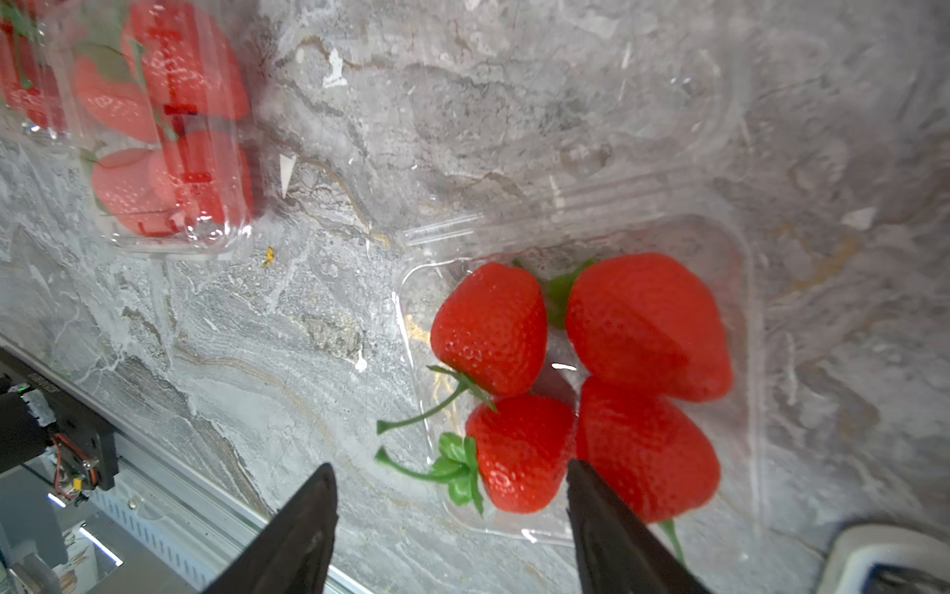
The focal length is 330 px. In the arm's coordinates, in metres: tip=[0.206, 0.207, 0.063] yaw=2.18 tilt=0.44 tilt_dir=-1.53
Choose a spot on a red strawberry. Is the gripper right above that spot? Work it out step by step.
Red strawberry: at (641, 442)
Where the gripper would land: (476, 446)
Gap right in the picture: about 0.046 m
Gap up in the picture: about 0.017 m
Picture right, in the arm's axes = (cos(yaw), sin(yaw)) = (cos(2.18), sin(2.18)) = (-0.572, 0.820)
Picture up, in the arm's axes = (-sin(yaw), cos(yaw)) = (-0.820, -0.572)
Move = gap right * picture right + gap up * picture up = 0.046 * (-0.572, 0.820) + 0.017 * (-0.820, -0.572) = (-0.040, 0.028) m
Goal = tip + move = (0.206, 0.207) + (-0.040, 0.028) = (0.166, 0.235) m
Distance to move = sqrt((-0.040)^2 + 0.028^2) = 0.049 m
Lined up (within 0.02 m)? 0.049 >= 0.02, so no
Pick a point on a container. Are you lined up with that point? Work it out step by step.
Container: at (146, 63)
Where the gripper would land: (476, 446)
Gap right in the picture: about -0.131 m
Gap up in the picture: about 0.122 m
Picture right, in the arm's axes = (cos(yaw), sin(yaw)) = (cos(2.18), sin(2.18)) = (-0.572, 0.820)
Picture up, in the arm's axes = (-sin(yaw), cos(yaw)) = (-0.820, -0.572)
Move = gap right * picture right + gap up * picture up = -0.131 * (-0.572, 0.820) + 0.122 * (-0.820, -0.572) = (-0.025, -0.177) m
Goal = tip + move = (0.206, 0.207) + (-0.025, -0.177) = (0.181, 0.030) m
Distance to move = sqrt((-0.025)^2 + (-0.177)^2) = 0.179 m
Lined up (within 0.02 m)? 0.179 >= 0.02, so no
